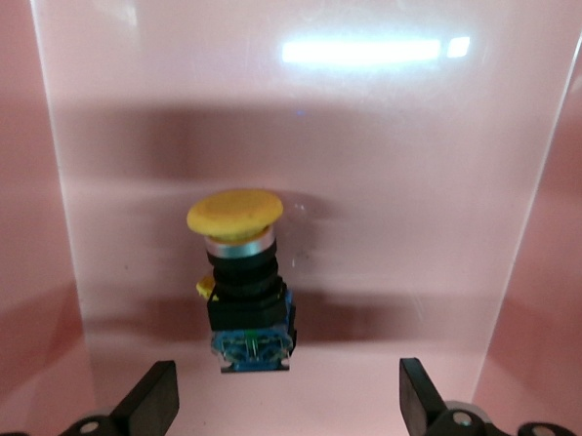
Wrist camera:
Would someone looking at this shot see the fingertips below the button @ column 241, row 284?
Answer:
Yes.
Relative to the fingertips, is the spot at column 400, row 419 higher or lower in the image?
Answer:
Lower.
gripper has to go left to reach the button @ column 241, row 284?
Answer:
Yes.
